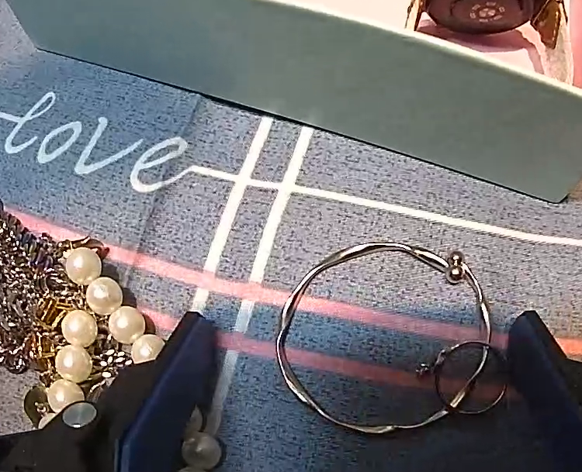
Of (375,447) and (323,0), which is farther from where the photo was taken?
(323,0)

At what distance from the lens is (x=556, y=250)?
0.12 metres

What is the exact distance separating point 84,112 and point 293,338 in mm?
97

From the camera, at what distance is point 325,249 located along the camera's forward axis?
12.5 cm

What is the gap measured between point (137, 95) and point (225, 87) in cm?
3.2

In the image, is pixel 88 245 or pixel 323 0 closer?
pixel 88 245

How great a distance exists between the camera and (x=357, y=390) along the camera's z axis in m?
0.11

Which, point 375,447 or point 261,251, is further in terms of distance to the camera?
point 261,251

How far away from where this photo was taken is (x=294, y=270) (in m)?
0.12

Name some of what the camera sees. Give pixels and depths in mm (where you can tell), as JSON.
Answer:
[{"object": "pearl bracelet", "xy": [80, 327]}, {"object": "teal box", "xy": [283, 63], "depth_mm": 115}, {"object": "silver bangle", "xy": [384, 342]}, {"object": "metal chain", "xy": [12, 280]}, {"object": "watch", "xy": [485, 1], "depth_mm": 123}]

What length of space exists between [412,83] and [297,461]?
93mm

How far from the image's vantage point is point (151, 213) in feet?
0.43

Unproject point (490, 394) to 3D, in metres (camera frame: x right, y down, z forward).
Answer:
(0.048, 0.041, 0.106)

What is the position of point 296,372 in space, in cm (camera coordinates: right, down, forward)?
(0.1, 3.4, 11.4)

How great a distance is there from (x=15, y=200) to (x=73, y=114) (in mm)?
34

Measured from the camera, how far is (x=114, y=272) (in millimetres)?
126

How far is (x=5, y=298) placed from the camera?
11.9 cm

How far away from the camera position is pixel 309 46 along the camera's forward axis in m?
0.10
